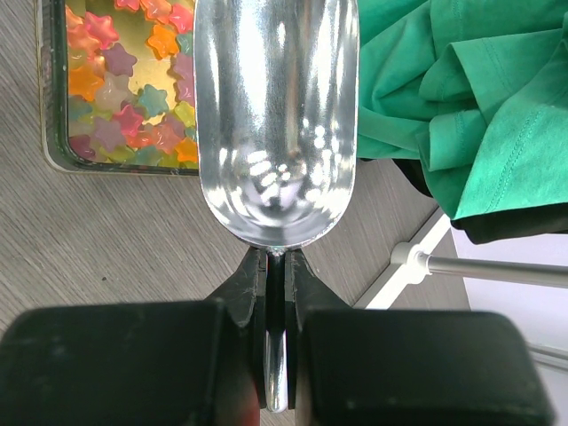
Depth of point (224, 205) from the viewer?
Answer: 13.1 cm.
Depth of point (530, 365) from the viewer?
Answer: 3.1 cm.
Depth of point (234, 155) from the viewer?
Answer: 12.7 cm.
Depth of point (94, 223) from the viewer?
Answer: 22.4 cm.
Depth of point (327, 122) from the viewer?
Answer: 12.5 cm.
